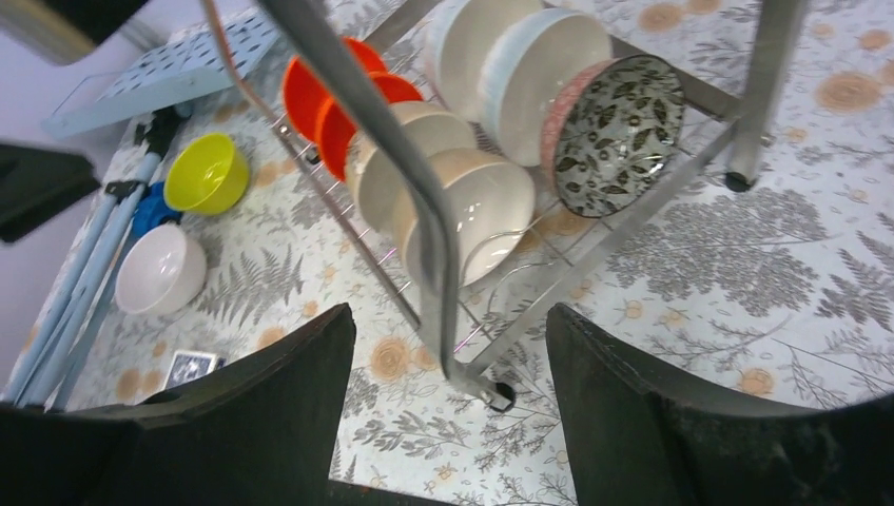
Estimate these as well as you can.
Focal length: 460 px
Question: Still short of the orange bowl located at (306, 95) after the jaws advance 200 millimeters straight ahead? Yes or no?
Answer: yes

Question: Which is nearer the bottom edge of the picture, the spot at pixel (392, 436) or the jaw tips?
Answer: the spot at pixel (392, 436)

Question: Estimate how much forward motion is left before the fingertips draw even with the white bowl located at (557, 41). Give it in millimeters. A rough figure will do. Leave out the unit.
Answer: 243

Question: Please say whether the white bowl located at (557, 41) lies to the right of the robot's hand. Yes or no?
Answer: yes

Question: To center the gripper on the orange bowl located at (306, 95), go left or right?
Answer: left

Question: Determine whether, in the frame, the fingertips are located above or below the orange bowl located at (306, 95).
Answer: below

